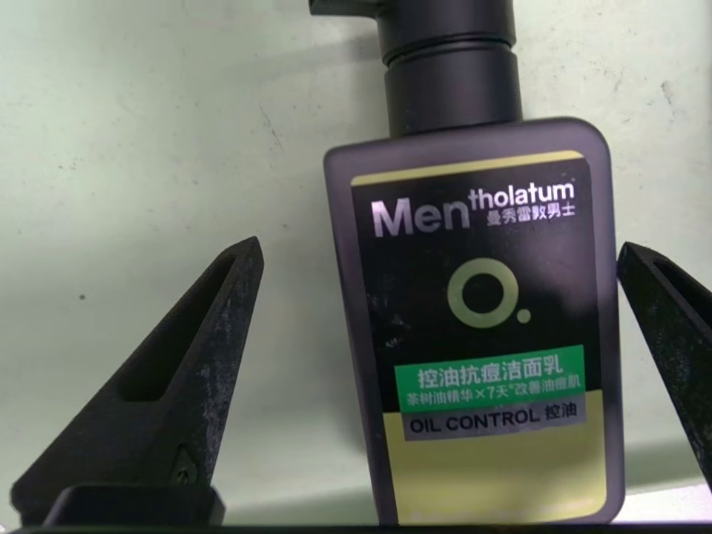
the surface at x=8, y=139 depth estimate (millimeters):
149
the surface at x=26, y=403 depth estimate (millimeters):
164
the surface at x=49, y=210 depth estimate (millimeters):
151
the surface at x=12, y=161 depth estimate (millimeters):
150
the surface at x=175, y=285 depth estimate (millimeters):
151
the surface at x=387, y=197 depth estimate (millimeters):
103
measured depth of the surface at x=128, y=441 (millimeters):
70
